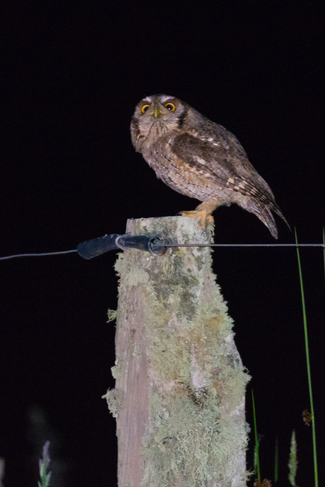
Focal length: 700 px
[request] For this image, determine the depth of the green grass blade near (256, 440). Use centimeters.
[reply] I'd say 79.7 centimetres.
